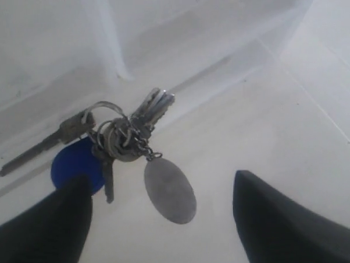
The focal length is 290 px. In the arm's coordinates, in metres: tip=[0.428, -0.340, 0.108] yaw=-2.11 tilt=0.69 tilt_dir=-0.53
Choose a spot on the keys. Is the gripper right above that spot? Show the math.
Keys: at (123, 140)
Spot straight below the gripper: (164, 215)
Gap right in the picture ≈ -0.025 m
Gap up in the picture ≈ 0.038 m
Picture right, in the arm's axes = (cos(yaw), sin(yaw)) = (cos(-2.11), sin(-2.11)) = (-0.513, -0.858)
Picture up, in the arm's axes = (-sin(yaw), cos(yaw)) = (0.858, -0.513)
Move = gap right × picture right + gap up × picture up = -0.025 × (-0.513, -0.858) + 0.038 × (0.858, -0.513) = (0.045, 0.002) m
Target = tip + move = (0.428, -0.340) + (0.045, 0.002) = (0.473, -0.338) m
Length of the move = √(0.045² + 0.002²) = 0.045 m
Lined up (within 0.02 m)? 0.045 ≥ 0.02, so no
